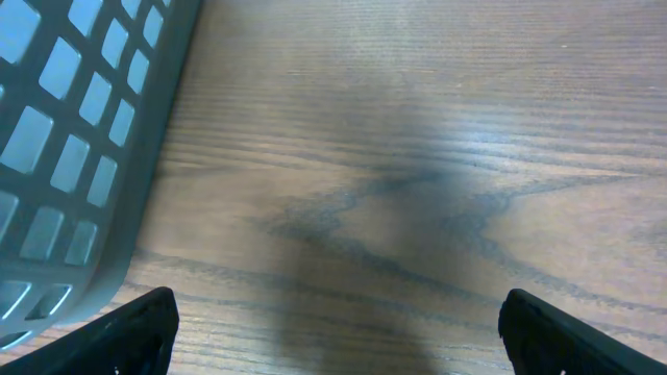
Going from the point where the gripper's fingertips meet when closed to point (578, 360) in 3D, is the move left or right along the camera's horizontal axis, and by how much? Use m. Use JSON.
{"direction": "right", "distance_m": 0.049}

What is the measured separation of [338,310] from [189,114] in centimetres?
18.3

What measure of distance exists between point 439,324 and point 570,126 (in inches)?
5.89

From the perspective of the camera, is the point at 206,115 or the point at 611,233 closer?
the point at 611,233

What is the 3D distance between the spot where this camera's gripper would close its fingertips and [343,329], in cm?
10.6

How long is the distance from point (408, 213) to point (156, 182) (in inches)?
6.97

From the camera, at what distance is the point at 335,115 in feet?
0.79

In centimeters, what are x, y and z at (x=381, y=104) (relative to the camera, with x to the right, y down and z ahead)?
(3.2, -5.9, 23.8)

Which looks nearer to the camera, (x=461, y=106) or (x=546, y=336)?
(x=546, y=336)

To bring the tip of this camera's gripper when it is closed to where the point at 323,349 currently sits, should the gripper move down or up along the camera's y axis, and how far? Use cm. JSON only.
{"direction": "down", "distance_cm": 5.6}

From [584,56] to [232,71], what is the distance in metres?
0.26

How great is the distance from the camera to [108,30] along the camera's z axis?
18.6cm

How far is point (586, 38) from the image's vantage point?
0.23m

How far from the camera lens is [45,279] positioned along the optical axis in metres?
0.16

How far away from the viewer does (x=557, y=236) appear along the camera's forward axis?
0.19 metres

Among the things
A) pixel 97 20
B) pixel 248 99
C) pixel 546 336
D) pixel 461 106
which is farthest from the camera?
pixel 248 99

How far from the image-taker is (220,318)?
0.666ft

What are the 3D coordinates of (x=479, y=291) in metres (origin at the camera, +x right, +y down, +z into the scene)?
(0.080, 0.057, 0.188)

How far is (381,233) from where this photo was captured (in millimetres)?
207

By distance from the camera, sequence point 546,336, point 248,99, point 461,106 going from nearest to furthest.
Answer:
point 546,336 → point 461,106 → point 248,99

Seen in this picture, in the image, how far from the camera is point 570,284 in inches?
7.17

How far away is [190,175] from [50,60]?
104 mm

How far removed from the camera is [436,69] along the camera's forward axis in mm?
242

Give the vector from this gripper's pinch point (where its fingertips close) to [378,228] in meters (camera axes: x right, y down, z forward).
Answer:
(0.027, -0.009, 0.113)

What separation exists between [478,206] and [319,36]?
0.18m

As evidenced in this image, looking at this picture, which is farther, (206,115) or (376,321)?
(206,115)

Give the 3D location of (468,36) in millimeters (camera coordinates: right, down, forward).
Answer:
(98, -112, 248)
